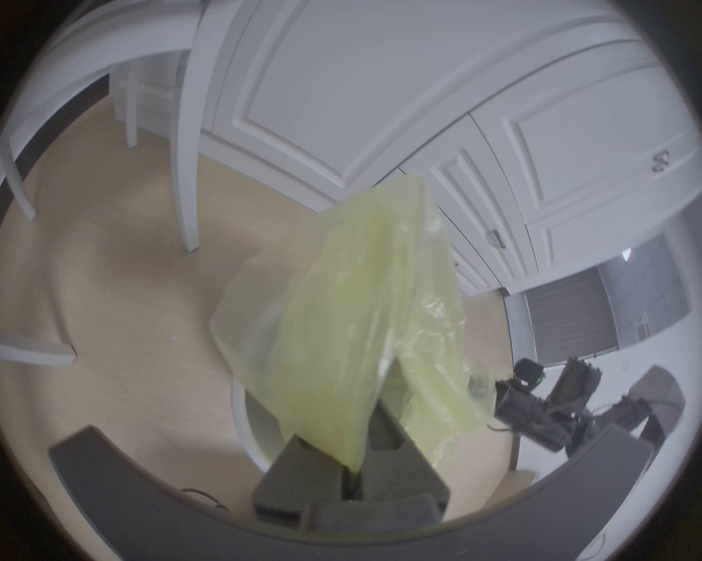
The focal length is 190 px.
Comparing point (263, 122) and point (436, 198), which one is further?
point (436, 198)

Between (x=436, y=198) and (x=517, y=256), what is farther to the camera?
(x=517, y=256)

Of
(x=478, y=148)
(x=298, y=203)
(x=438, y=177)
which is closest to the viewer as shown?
(x=478, y=148)

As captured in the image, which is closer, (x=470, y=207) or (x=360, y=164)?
(x=360, y=164)

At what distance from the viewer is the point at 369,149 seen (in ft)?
1.131

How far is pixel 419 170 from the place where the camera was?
1.202 ft

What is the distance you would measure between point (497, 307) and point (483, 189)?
176.1cm

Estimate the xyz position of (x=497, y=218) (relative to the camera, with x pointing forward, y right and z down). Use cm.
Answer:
(43.2, 40.9, -17.5)

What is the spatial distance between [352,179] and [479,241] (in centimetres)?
43.6

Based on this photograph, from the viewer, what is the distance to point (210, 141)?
1.074 ft

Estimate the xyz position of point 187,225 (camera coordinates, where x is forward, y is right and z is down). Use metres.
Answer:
(0.237, -0.259, -0.090)

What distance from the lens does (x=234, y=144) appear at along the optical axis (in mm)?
342

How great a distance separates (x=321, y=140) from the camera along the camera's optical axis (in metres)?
0.336

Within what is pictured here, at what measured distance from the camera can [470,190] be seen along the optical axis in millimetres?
382

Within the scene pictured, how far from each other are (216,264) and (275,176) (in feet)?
0.876

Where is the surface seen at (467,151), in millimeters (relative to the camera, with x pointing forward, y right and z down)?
(299, 238, -265)

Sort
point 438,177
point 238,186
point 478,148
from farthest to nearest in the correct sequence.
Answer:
point 238,186, point 438,177, point 478,148

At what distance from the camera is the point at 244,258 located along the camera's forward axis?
1.245 ft

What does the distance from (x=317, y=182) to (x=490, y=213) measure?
1.524 feet

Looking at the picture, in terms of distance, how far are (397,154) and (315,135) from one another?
0.174 metres

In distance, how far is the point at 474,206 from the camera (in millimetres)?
419

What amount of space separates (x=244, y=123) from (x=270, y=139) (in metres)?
0.068

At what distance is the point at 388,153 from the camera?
34.7 centimetres
